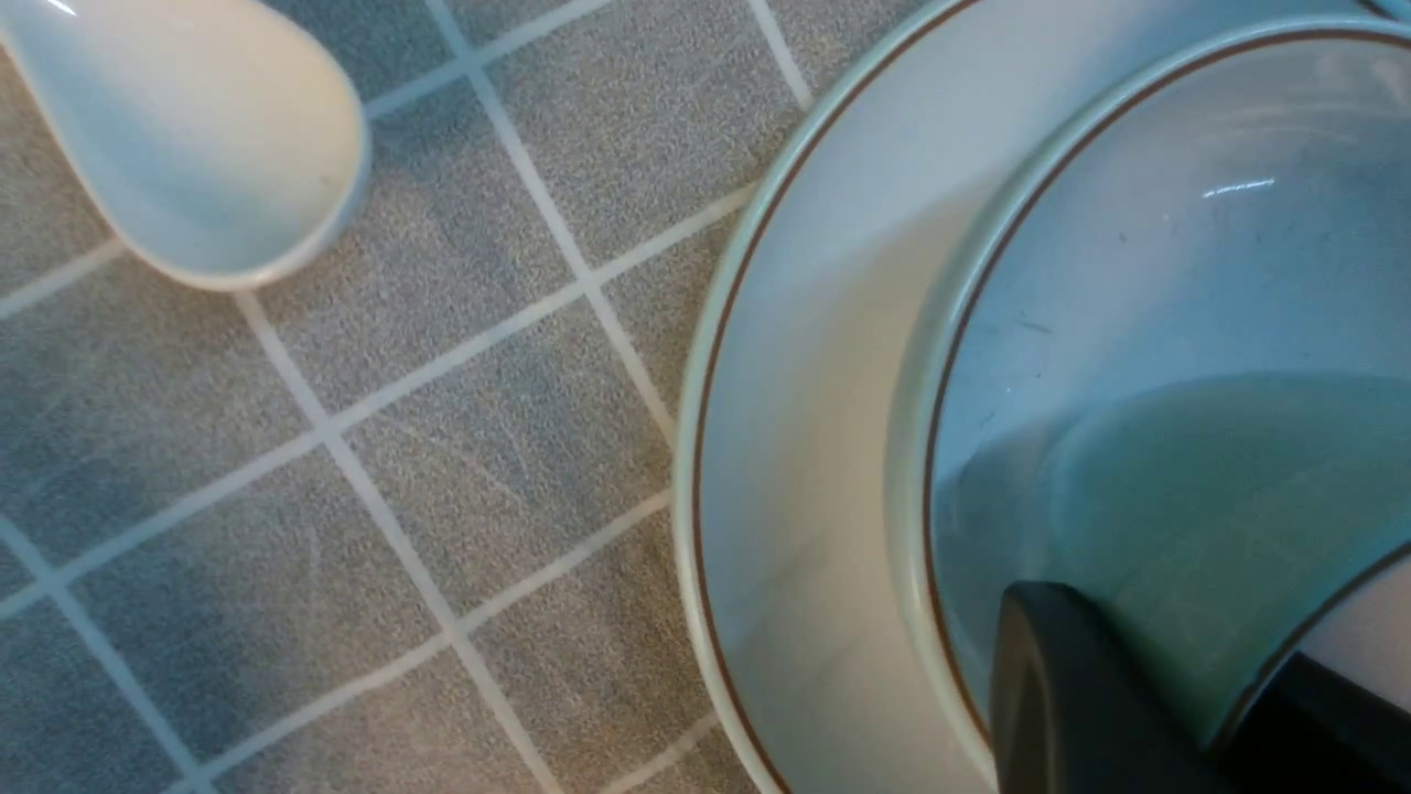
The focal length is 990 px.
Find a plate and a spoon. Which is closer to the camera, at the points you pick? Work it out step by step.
Plate: pixel (913, 139), depth ≈ 16.2 cm
Spoon: pixel (198, 103), depth ≈ 13.4 cm
Compare the depths: 13.4 < 16.2
Answer: spoon
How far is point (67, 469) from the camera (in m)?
0.148
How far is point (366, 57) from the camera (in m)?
0.150
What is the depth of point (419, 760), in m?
0.166
